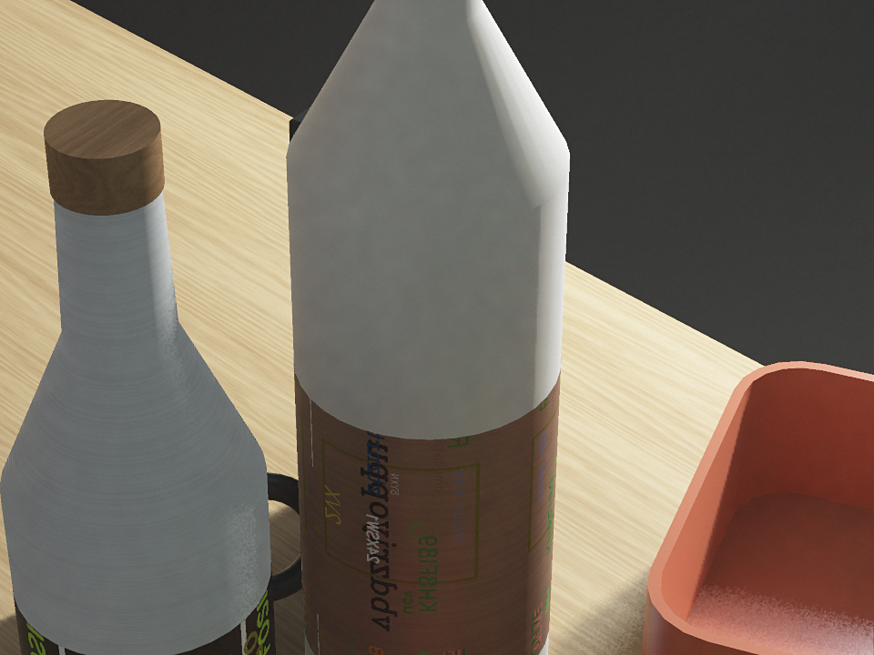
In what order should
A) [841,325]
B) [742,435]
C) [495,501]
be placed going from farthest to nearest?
[841,325] > [742,435] > [495,501]

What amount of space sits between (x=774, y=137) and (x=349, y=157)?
1.979m

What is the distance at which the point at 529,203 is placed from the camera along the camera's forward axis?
2.285 ft

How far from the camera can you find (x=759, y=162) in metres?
2.577

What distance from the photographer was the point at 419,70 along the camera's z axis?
68.0 cm

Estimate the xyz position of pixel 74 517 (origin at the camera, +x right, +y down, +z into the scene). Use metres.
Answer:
(-0.099, 0.052, 0.635)

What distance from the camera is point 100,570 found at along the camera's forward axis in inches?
25.11

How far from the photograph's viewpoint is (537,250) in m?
0.708

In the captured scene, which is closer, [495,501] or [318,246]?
[318,246]

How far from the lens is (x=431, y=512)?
74.8 centimetres

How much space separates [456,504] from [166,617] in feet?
0.427

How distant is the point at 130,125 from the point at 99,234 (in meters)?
0.029

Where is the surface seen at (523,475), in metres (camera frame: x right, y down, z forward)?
(0.028, 0.048, 0.756)

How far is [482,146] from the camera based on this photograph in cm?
68.7

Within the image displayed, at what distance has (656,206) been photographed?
2.501 m

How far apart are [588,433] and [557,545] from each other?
0.243 feet

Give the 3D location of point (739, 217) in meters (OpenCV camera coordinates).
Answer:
(0.323, -0.117, 2.484)

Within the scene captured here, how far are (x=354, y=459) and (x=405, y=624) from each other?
68 millimetres

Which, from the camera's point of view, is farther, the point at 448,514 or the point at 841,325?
the point at 841,325

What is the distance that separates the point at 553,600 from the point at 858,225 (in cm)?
163.8

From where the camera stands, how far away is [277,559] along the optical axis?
36.19 inches

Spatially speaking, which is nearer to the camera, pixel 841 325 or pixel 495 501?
pixel 495 501

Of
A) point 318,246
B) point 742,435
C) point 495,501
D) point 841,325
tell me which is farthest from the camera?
point 841,325
